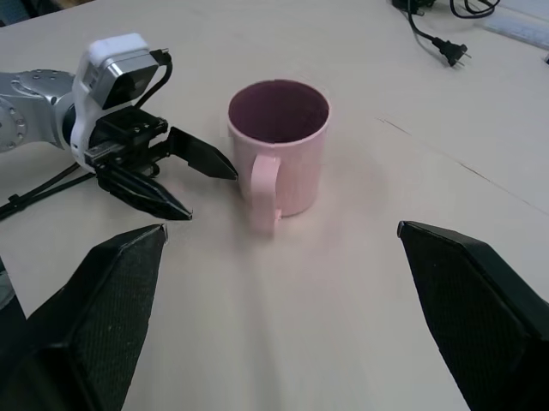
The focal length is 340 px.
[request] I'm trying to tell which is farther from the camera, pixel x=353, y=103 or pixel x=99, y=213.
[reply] Pixel x=353, y=103.
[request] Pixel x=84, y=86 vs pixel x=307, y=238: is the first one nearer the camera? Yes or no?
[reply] Yes.
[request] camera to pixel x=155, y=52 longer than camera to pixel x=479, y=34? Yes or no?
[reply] No.
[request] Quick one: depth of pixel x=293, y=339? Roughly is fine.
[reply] 0.25 meters.
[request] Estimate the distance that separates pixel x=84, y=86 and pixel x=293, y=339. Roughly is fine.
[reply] 0.24 meters.
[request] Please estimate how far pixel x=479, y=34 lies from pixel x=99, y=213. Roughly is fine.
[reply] 0.57 meters.
